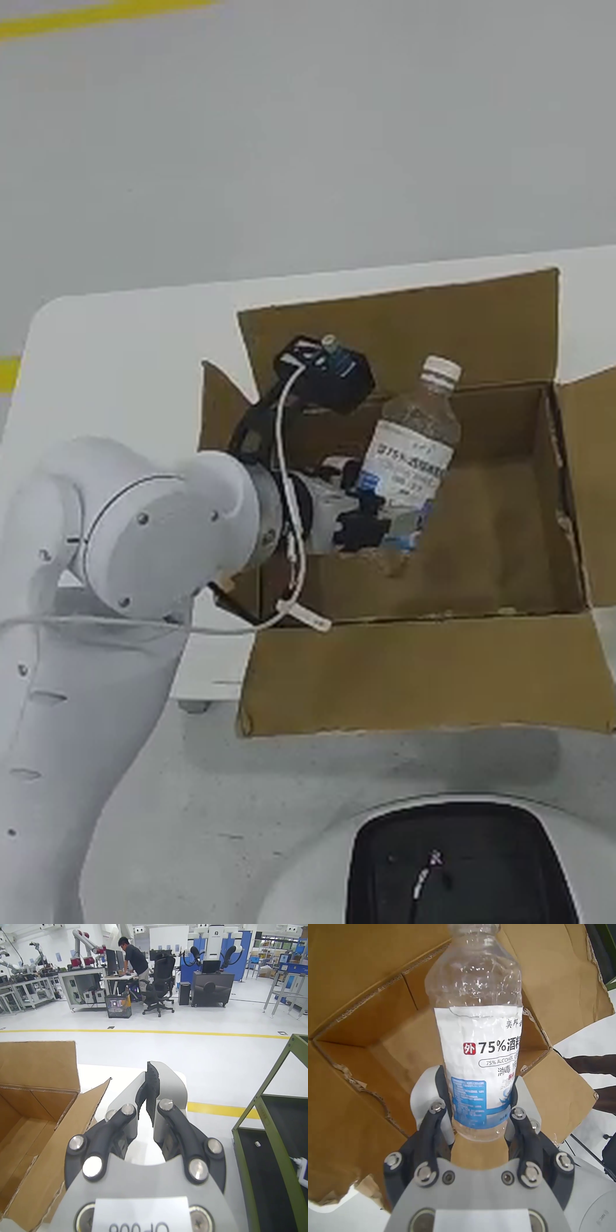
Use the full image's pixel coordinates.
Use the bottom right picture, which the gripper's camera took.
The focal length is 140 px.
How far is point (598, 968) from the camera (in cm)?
20.3
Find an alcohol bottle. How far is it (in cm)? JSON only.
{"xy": [475, 1011], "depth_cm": 7.6}
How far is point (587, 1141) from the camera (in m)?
1.476
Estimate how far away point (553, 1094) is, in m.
0.239
